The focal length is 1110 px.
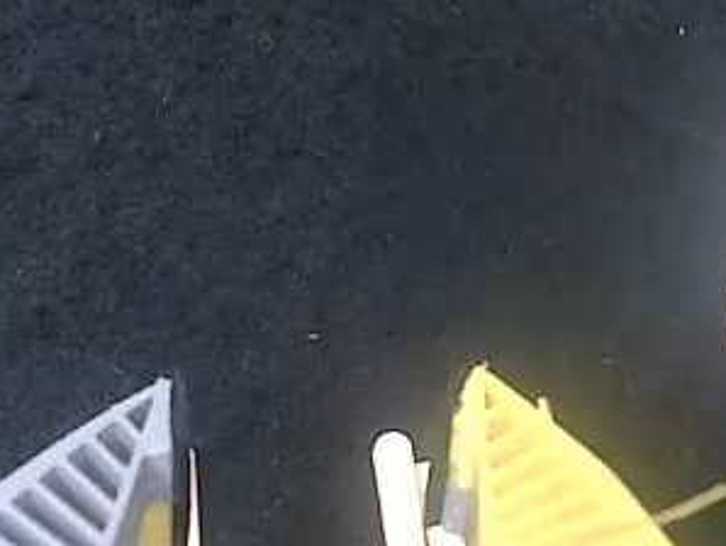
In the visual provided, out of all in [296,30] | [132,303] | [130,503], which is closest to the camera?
[130,503]

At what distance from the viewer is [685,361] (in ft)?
0.634

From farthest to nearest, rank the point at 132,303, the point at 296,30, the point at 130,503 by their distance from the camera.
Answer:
the point at 296,30 > the point at 132,303 > the point at 130,503

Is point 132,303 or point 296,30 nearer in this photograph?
point 132,303

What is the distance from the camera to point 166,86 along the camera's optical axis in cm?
18.2

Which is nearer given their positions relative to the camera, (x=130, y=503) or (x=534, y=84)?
(x=130, y=503)

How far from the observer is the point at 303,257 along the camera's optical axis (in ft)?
0.591

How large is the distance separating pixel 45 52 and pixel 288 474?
79 mm

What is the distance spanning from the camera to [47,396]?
0.163 m

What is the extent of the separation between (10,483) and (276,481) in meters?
0.061

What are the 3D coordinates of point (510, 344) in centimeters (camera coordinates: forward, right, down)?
(18.6, 2.4, 1.2)

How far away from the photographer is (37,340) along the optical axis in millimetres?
165

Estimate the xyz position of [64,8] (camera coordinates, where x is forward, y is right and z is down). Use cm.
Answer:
(18.1, -5.0, -4.4)

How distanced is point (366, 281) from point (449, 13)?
0.180ft

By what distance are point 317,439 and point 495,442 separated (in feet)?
0.170

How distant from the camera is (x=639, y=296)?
0.195 metres

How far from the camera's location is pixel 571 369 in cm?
18.7

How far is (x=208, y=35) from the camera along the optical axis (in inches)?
7.37

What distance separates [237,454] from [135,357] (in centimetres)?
2.2

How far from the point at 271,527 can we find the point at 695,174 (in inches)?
3.98

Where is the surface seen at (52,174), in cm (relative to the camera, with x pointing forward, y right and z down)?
(17.3, -4.9, -1.6)

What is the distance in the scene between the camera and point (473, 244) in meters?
0.189

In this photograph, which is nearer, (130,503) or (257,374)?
(130,503)
